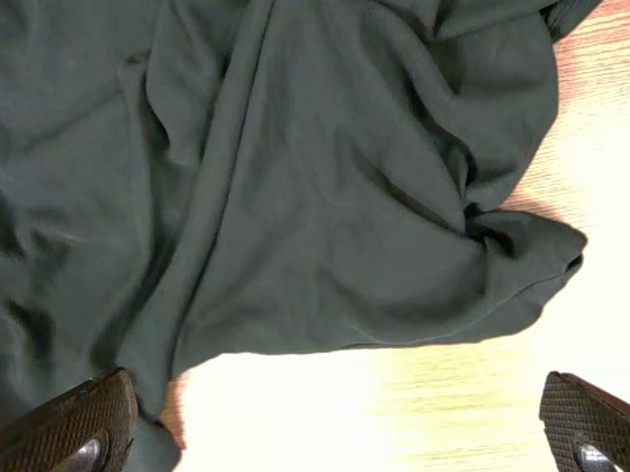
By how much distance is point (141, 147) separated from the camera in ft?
0.956

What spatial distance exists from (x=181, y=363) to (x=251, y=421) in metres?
0.068

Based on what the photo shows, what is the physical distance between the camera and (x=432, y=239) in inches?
10.60

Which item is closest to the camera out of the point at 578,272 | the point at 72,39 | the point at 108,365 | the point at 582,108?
the point at 582,108

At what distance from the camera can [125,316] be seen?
0.325m

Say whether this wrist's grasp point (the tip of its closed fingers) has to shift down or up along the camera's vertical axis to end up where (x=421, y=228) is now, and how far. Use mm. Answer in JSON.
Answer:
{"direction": "up", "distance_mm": 39}

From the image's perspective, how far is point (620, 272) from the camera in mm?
252

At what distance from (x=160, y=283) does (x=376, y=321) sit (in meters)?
0.155

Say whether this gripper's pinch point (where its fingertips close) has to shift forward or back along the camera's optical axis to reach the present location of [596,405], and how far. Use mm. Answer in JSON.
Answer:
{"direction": "back", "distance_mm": 22}

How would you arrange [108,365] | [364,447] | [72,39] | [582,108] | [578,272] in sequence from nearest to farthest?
[582,108] < [578,272] < [72,39] < [364,447] < [108,365]

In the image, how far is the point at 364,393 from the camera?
0.304 metres

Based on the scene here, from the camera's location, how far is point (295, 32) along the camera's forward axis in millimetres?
256

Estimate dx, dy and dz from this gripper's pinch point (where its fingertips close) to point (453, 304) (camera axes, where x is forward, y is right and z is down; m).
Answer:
(0.178, 0.084, 0.011)

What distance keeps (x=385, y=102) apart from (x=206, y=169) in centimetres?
12.3

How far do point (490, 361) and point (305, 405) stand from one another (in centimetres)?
13.7

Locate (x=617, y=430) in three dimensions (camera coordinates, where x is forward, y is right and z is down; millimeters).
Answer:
(67, 51, 33)

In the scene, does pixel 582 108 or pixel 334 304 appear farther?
pixel 334 304

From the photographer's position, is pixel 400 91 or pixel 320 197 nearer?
pixel 400 91

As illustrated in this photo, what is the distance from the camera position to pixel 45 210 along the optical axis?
1.037 feet

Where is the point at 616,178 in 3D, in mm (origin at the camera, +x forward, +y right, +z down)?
(241, 181, -34)

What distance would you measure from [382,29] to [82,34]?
191mm

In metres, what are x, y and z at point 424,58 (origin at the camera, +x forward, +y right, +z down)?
(0.246, 0.065, -0.105)

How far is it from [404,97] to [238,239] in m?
0.142

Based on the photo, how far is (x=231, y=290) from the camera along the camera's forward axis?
304 millimetres

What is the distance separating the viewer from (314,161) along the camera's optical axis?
0.892 feet

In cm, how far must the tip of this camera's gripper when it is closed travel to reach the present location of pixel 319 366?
21.9

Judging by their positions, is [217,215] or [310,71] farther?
[217,215]
